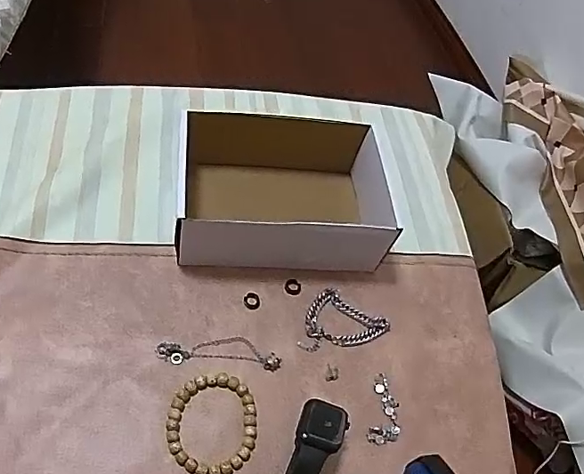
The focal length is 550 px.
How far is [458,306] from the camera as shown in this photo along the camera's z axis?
0.505 meters

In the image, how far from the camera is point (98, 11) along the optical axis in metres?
1.374

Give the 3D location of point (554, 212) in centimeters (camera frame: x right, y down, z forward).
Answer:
(50.0, -5.8, 95.2)

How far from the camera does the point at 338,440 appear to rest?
0.361m

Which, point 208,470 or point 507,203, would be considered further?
point 507,203

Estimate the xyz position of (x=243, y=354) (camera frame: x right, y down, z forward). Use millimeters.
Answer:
(-38, 94, 432)

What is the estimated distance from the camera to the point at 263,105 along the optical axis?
599 mm

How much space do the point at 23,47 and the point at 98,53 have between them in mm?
207

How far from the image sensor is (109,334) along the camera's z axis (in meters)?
0.415

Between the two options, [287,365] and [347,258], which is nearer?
[287,365]

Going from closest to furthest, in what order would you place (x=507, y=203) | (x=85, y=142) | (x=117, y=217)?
(x=117, y=217)
(x=85, y=142)
(x=507, y=203)

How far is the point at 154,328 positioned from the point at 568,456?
79.6cm

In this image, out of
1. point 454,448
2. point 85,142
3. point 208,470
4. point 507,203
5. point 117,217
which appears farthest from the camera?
point 507,203

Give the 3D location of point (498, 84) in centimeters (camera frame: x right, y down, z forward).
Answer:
(55.5, -40.1, 133.0)

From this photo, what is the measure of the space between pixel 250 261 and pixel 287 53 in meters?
1.056

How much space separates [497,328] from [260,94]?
0.586 metres

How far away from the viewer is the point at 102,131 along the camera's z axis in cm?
53.1

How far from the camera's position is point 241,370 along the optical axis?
0.424 metres

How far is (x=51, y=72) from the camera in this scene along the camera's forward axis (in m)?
1.203

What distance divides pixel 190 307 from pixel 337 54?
1.160 metres

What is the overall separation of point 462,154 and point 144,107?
2.184ft

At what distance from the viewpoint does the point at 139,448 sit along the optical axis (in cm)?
37.1

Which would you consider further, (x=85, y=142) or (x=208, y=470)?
(x=85, y=142)
